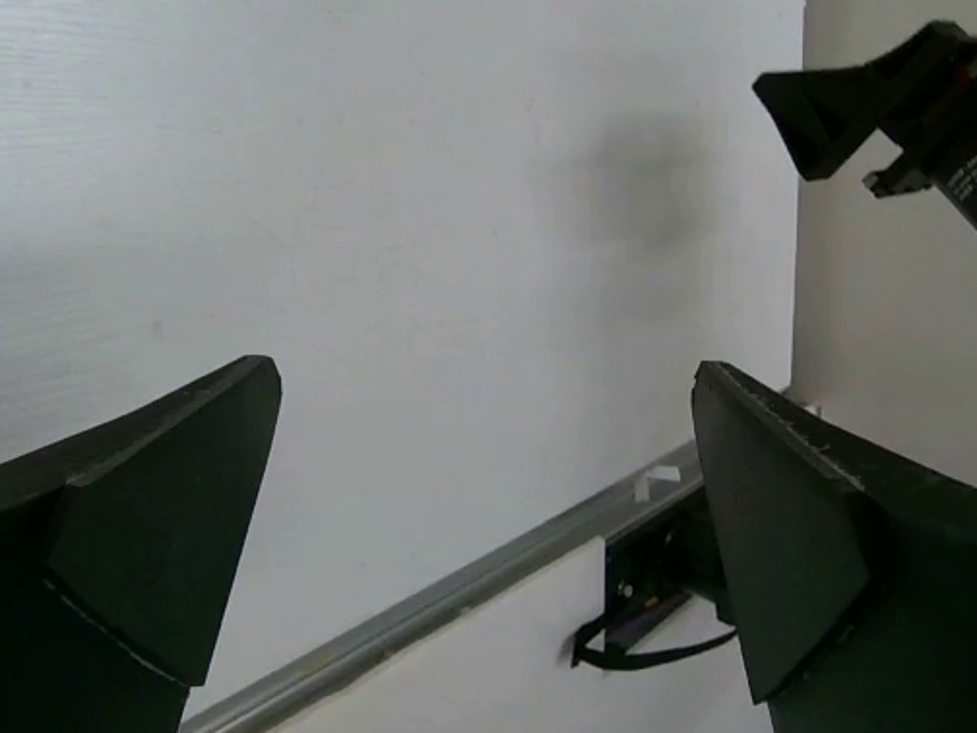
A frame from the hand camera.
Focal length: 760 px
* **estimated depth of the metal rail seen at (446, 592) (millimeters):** 500
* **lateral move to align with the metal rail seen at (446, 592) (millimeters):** left: 36
